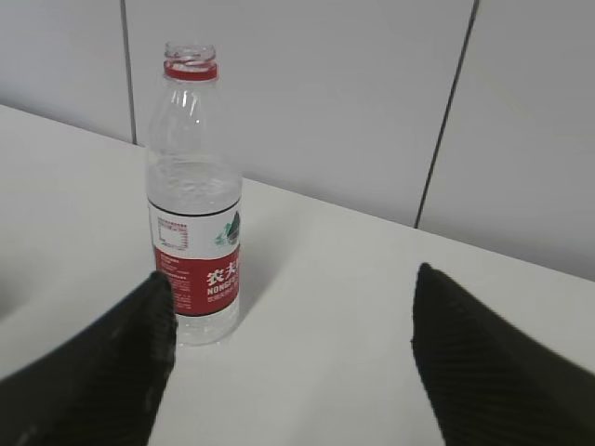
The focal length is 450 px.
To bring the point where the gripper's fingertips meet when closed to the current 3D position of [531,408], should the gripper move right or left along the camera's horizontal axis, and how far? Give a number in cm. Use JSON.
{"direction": "right", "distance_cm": 3.5}

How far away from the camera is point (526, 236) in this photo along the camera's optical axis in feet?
1.64

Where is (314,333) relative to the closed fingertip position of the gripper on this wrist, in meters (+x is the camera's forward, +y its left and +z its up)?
(0.265, -0.014, -0.082)

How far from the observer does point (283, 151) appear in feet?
1.85

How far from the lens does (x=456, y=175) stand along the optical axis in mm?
496

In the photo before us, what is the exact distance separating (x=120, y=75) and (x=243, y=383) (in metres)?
0.45

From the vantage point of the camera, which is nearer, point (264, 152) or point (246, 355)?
point (246, 355)

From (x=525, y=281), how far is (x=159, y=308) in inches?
17.72

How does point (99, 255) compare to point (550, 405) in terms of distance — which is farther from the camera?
point (99, 255)

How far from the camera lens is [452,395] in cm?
9.7

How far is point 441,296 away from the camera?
0.10 m

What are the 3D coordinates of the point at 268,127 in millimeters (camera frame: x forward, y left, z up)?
(558, 38, 96)

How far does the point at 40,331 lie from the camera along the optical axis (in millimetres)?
359

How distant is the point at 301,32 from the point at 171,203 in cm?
28.0

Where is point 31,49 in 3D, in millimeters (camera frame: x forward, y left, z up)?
(651, 380, 222)

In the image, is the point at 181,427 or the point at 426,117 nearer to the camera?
the point at 181,427

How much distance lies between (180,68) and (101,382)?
223 millimetres

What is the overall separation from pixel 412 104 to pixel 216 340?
304 millimetres

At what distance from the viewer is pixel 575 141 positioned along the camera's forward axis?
0.44m

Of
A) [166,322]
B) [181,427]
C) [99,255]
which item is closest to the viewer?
[166,322]

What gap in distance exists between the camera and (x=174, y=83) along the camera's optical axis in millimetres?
273

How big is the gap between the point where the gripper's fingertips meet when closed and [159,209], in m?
0.20

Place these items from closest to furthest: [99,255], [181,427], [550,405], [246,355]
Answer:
[550,405] → [181,427] → [246,355] → [99,255]

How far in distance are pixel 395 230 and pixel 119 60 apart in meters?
0.41

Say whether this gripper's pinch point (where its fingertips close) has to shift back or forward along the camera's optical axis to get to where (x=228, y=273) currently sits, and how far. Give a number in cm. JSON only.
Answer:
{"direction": "forward", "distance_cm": 21.6}

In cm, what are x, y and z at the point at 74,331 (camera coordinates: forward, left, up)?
(36.2, 17.7, -9.9)

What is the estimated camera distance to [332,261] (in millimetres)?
466
